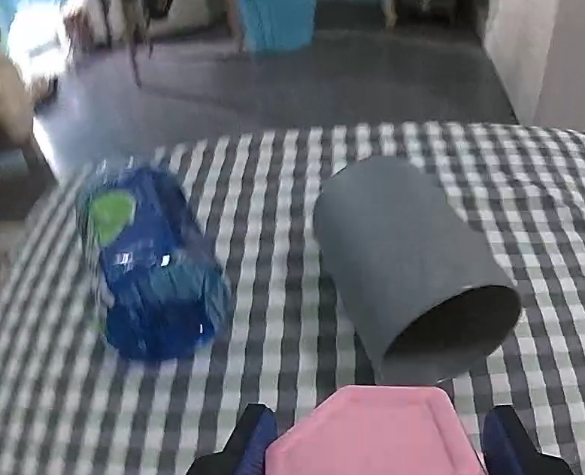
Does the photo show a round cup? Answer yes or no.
yes
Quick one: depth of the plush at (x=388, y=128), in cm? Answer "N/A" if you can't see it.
N/A
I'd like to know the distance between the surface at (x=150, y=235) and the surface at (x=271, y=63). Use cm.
177
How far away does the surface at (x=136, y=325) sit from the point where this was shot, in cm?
21
